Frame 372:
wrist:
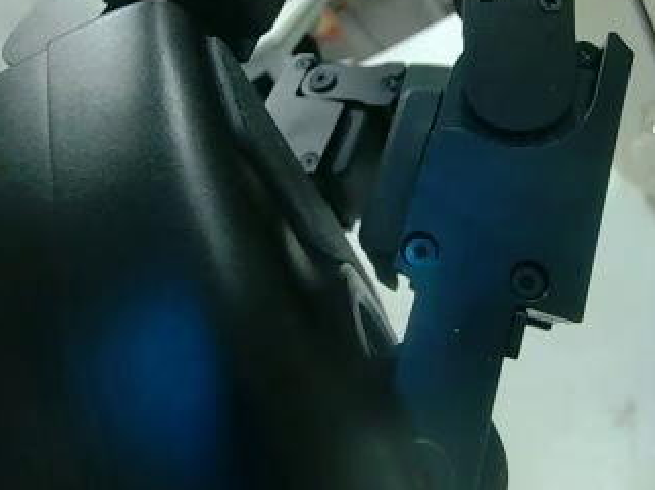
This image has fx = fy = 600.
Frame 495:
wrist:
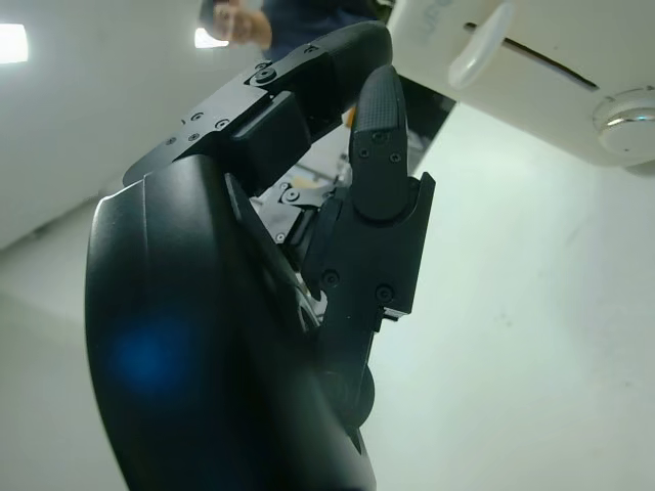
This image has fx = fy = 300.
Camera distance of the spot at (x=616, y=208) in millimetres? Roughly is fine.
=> 183 mm.
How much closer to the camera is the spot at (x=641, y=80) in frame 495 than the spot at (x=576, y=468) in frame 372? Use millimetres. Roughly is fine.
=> 88 mm.
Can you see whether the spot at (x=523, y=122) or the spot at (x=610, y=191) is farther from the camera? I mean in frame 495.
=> The spot at (x=610, y=191).
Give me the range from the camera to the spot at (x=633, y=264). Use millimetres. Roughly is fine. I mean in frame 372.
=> 239 mm.
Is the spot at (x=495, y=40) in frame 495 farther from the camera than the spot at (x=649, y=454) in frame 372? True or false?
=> False.
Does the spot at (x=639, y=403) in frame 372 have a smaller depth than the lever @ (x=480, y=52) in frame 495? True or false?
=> False.
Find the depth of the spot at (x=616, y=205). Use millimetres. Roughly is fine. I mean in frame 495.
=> 183 mm.
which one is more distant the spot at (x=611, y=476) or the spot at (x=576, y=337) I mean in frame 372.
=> The spot at (x=576, y=337).
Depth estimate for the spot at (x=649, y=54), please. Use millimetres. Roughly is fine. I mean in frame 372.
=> 172 mm.
